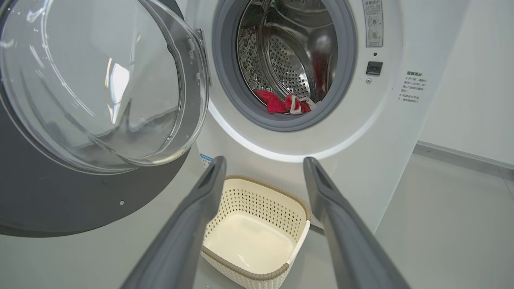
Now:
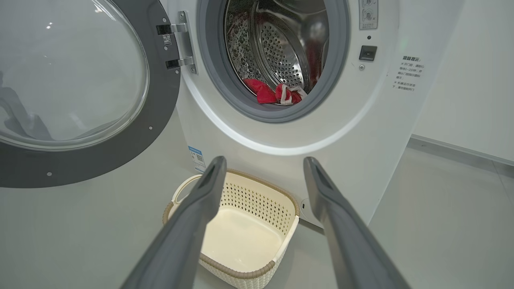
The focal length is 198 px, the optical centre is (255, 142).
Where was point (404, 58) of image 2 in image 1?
[408, 73]
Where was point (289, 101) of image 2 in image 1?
[298, 111]
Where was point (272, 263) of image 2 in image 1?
[286, 265]
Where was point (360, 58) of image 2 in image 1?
[367, 73]
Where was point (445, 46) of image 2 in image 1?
[446, 62]
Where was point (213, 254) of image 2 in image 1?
[228, 257]
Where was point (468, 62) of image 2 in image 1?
[470, 71]
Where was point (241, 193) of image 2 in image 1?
[252, 199]
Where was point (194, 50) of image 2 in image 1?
[209, 63]
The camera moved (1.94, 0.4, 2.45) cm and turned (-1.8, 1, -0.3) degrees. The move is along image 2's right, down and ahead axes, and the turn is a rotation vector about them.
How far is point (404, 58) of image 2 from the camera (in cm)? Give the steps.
Same point in image 1: (408, 73)
Lens distortion: small
With the camera's turn undone = (408, 73) rotated by (1.8, -1, 0.3) degrees = (405, 68)
Parallax in y = 68 - 58 = 10 px
Pixels from centre = 68 - 142 = -74 px
Depth = (focal length * move down - pixels from centre * move ahead) / parallax = (198 * 0.4 - (-74) * 2.45) / 10 = (79.2 - (-181.3)) / 10 = 260.5 / 10 = 26.1 cm
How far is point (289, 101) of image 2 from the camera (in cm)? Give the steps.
Same point in image 1: (298, 111)
Lens distortion: small
With the camera's turn undone = (298, 111) rotated by (1.8, -1, 0.3) degrees = (295, 105)
Parallax in x = 295 - 289 = 6 px, too small to triangulate
Depth ≈ 46.7 cm
